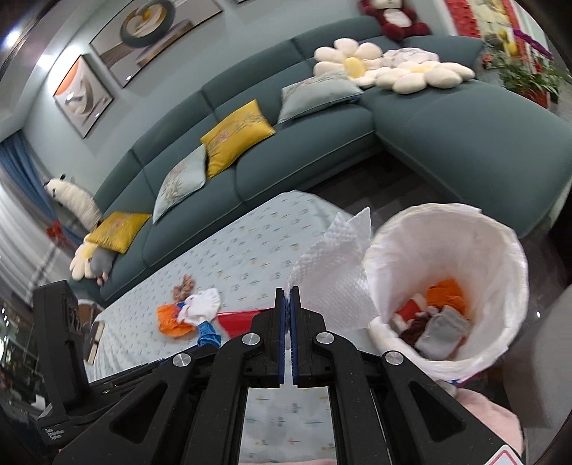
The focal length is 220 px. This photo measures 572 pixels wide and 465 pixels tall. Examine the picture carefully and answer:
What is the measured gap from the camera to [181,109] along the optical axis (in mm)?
1242

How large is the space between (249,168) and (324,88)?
1.778ft

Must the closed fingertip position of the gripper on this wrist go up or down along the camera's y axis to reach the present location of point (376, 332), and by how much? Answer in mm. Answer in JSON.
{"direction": "down", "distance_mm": 71}

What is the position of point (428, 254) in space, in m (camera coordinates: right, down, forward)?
(0.272, 0.027, 0.364)

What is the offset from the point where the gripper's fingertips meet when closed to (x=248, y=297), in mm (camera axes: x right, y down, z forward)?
(-76, 72, 282)

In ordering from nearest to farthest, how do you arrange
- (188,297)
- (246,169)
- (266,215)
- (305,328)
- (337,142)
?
1. (305,328)
2. (188,297)
3. (266,215)
4. (337,142)
5. (246,169)

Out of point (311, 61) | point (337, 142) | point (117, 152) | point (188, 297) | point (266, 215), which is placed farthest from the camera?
point (117, 152)

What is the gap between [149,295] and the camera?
2.030 ft

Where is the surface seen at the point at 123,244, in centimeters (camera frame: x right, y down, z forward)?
(-111.3, 2.9, 120.5)

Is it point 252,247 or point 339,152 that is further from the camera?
point 339,152

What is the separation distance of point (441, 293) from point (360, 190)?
84.3 cm

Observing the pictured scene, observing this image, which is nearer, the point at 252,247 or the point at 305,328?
the point at 305,328

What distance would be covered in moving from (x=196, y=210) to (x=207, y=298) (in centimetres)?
68.8

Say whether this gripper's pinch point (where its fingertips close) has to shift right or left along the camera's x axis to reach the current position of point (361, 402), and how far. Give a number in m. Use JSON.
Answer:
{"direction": "right", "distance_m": 0.019}

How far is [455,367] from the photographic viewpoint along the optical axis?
15.0 centimetres

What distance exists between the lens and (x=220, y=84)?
1.186 m

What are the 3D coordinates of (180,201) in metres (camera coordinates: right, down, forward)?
(-0.588, -0.212, 1.109)

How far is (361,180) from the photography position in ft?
3.774

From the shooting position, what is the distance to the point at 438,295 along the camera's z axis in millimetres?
366

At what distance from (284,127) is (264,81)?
0.533 meters

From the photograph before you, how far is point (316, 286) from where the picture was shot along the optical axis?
0.471 ft

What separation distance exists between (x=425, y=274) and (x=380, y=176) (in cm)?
85.0

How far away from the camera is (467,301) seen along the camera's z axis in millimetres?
327

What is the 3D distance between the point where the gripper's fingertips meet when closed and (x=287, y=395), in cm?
21.8

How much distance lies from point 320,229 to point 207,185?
84.5cm

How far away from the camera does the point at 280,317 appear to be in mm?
98

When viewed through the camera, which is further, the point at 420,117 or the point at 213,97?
the point at 213,97
